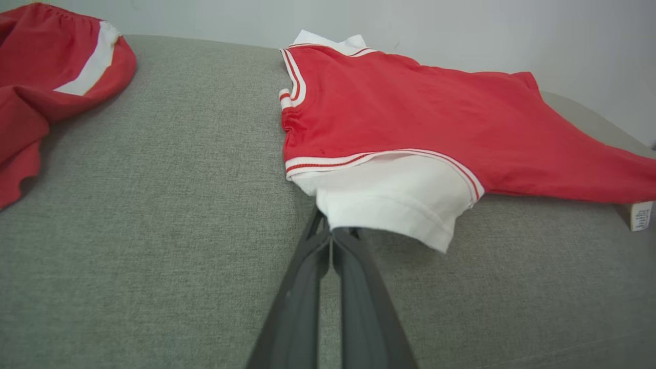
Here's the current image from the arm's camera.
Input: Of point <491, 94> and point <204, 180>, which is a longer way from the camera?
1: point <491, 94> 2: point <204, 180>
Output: 1
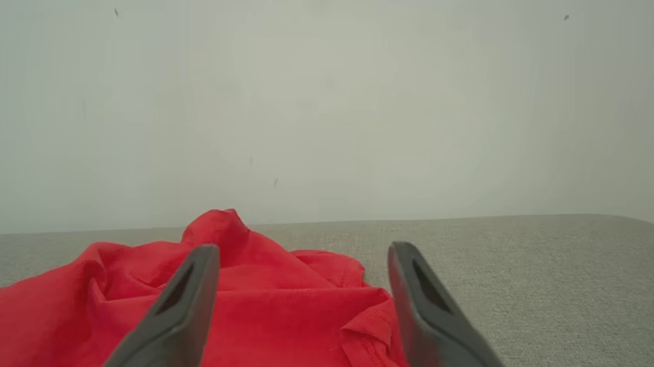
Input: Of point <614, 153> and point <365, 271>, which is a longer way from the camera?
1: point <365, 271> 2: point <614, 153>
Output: 2
